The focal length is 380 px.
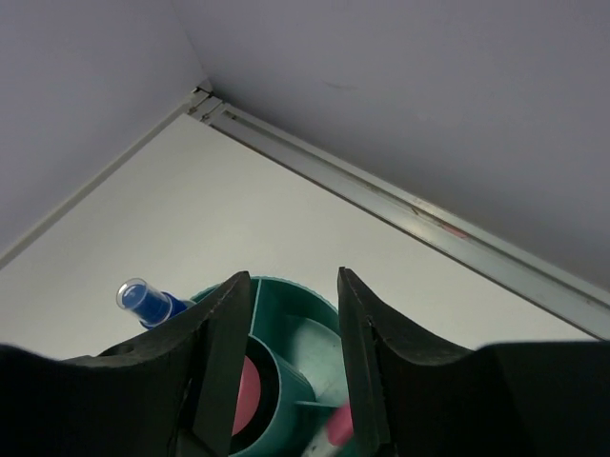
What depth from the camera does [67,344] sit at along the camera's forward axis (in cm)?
35.8

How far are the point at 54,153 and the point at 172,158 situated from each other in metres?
0.141

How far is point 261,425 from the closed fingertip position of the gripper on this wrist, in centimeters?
8.3

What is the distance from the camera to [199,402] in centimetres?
6.7

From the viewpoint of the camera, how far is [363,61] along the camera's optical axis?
1.060 ft

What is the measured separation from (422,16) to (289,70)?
18.1 centimetres

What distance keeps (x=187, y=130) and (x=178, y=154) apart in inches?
1.65

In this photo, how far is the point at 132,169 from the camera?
47.4cm

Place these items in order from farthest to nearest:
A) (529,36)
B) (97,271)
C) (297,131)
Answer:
(297,131) → (97,271) → (529,36)

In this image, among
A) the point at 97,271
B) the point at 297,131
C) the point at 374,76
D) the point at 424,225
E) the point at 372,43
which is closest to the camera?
the point at 372,43

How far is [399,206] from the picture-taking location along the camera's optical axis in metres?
0.388

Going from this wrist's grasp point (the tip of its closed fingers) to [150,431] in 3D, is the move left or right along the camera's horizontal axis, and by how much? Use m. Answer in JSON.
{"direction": "left", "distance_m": 0.018}

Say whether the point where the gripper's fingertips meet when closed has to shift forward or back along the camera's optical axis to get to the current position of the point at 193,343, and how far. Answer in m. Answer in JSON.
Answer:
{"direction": "back", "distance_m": 0.069}

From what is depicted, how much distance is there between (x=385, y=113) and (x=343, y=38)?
77 millimetres

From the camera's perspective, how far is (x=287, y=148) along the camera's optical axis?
0.464 metres

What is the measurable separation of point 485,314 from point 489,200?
4.22 inches

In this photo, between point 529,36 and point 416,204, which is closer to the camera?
point 529,36

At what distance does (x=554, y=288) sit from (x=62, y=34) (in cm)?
54.1

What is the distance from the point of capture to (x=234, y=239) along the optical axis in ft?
1.264

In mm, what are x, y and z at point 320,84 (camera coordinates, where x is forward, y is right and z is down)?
(386, 14, -151)

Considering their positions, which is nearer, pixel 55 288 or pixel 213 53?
pixel 55 288

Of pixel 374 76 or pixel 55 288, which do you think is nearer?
pixel 374 76

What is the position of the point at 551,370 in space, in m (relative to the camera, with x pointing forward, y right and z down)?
(0.032, 0.021, 0.012)

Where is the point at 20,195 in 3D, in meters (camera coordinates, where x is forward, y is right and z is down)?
(0.447, -0.344, -0.043)

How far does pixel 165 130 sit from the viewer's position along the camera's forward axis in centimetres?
50.5

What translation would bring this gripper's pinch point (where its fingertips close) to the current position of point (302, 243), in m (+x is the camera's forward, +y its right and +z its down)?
(0.219, 0.001, -0.007)

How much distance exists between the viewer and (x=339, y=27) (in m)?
0.312
